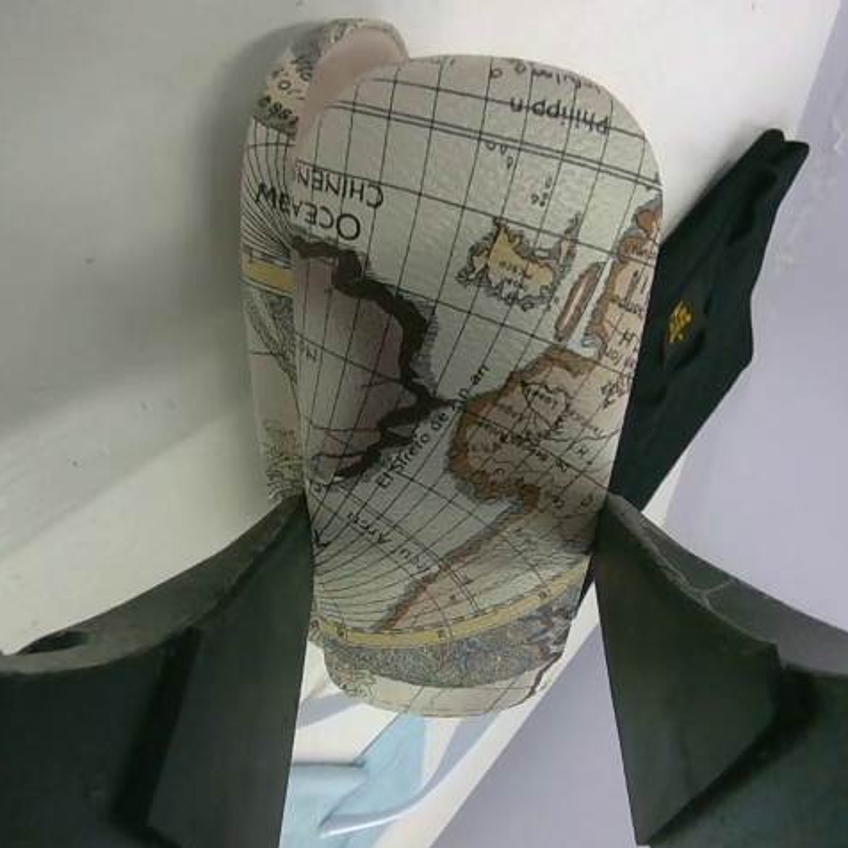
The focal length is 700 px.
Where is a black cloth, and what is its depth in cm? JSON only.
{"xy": [699, 321], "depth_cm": 40.8}
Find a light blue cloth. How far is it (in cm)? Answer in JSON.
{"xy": [382, 779], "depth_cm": 38.5}
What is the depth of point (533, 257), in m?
0.103
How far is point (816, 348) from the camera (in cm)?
56.9
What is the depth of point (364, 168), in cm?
9.8
